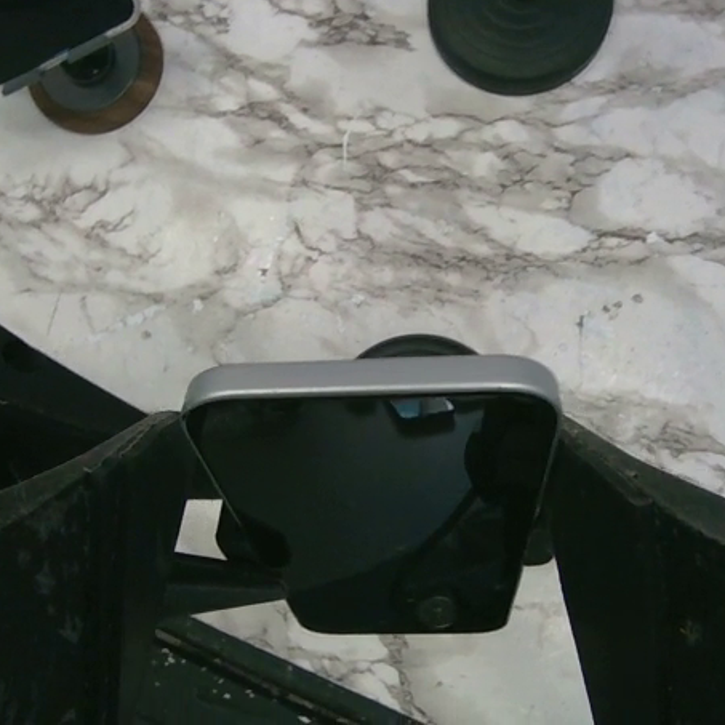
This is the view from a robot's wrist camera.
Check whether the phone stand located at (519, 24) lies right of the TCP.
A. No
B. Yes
B.
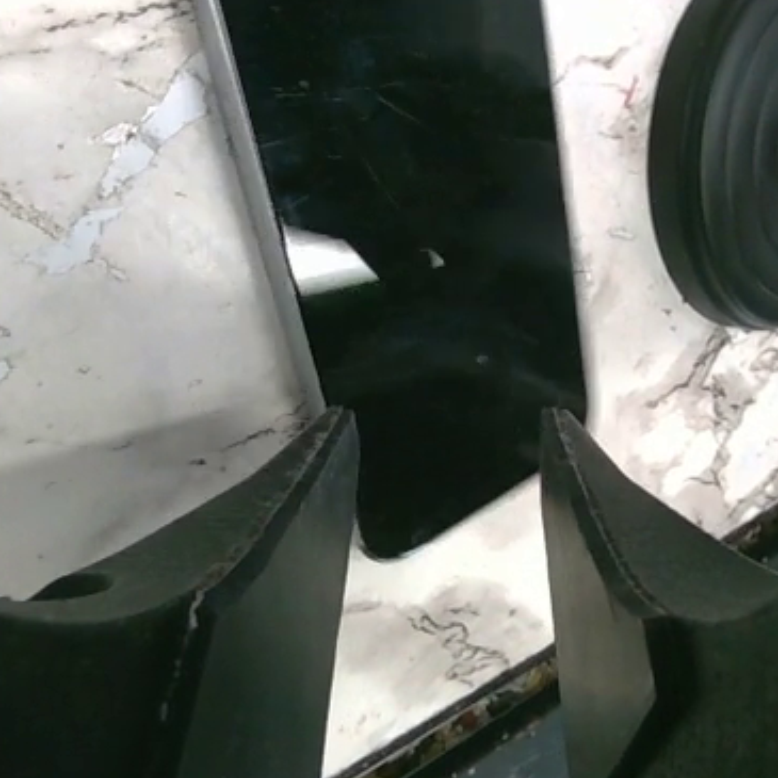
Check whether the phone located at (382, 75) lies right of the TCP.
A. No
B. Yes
A.
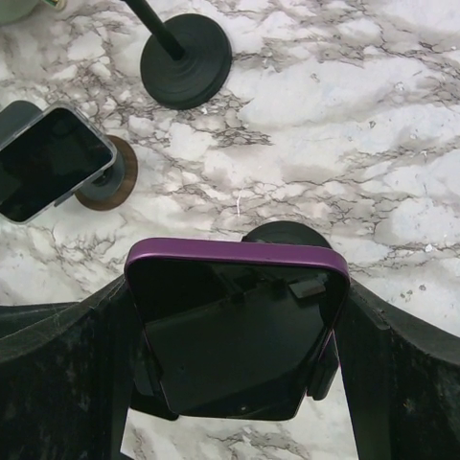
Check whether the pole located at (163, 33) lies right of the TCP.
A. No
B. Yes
A.
